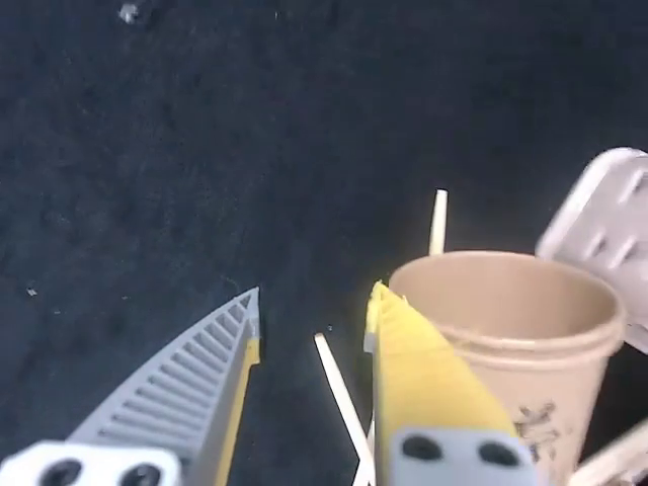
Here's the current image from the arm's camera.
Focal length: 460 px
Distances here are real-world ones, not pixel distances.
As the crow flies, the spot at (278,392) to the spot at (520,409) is 10.8 cm.
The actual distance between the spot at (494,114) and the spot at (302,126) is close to 8.2 cm.
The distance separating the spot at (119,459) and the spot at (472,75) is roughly 18.8 cm.
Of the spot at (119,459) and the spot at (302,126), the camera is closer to the spot at (119,459).
